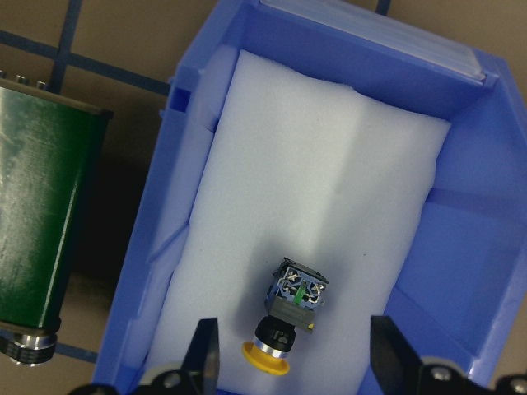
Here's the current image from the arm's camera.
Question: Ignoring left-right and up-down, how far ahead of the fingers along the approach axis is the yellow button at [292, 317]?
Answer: 11.0 cm.

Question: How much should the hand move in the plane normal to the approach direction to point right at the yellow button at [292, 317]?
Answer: Right: 0.8 cm, then down: 4.1 cm.

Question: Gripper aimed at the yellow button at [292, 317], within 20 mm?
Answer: No.

